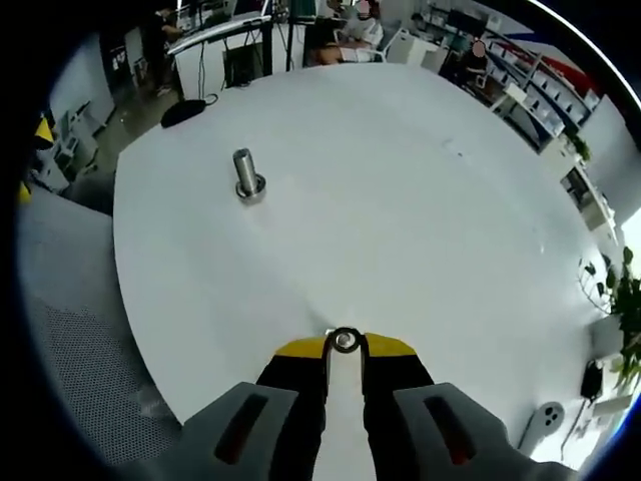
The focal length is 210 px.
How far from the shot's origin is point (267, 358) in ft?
0.536

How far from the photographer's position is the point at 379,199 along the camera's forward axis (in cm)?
25.7

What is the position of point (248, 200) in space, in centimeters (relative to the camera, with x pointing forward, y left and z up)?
(23.3, 10.3, 4.8)

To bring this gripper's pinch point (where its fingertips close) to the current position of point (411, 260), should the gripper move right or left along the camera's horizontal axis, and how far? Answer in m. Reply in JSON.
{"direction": "right", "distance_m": 0.072}

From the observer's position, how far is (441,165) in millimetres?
312

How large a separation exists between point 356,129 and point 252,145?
170 mm

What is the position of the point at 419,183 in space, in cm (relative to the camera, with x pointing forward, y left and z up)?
(28.1, -12.0, 8.3)

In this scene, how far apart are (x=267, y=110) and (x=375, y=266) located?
33.6 cm

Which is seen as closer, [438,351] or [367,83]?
[438,351]

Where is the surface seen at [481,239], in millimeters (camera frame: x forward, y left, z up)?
(253, -209, 2)

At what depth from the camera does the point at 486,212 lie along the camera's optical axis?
0.919 ft

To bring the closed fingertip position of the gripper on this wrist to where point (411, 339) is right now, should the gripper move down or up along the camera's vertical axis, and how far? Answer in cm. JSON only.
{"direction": "down", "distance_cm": 4.2}

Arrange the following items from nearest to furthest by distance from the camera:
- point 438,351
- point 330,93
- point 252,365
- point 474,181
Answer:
1. point 252,365
2. point 438,351
3. point 474,181
4. point 330,93

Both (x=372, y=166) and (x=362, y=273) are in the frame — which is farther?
(x=372, y=166)

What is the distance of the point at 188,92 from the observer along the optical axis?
1086mm

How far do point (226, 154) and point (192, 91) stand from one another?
1.723 m

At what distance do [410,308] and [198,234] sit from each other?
9.62 inches

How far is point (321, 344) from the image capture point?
91 mm

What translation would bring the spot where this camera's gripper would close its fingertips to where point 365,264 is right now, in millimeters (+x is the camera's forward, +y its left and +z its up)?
(88, -19, 32)

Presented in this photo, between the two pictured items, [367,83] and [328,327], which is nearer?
[328,327]

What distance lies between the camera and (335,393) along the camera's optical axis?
15.6cm

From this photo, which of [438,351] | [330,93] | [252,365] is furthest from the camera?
[330,93]

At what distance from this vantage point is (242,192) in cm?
21.7

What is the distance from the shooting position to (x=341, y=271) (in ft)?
0.687

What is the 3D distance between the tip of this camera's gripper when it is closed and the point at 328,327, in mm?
64

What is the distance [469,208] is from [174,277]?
1.320 feet

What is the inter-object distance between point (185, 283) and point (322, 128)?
29.6cm
